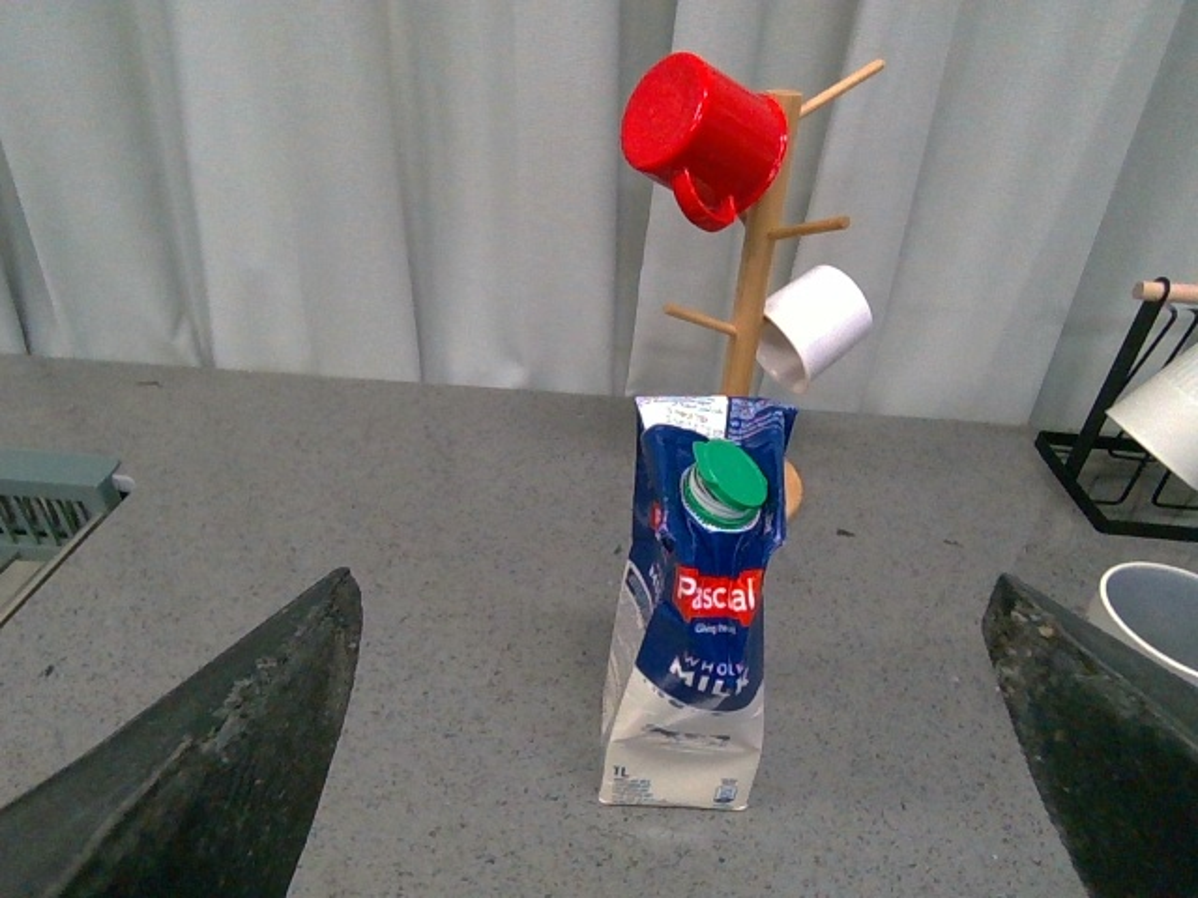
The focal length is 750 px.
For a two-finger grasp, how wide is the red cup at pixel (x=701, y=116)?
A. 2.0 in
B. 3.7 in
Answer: B
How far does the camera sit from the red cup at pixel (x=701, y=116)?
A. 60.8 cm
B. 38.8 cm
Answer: B
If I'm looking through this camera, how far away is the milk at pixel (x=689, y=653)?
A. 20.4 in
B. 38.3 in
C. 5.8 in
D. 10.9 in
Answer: D
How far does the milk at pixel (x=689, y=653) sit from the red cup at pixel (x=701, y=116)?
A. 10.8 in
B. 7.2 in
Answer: A
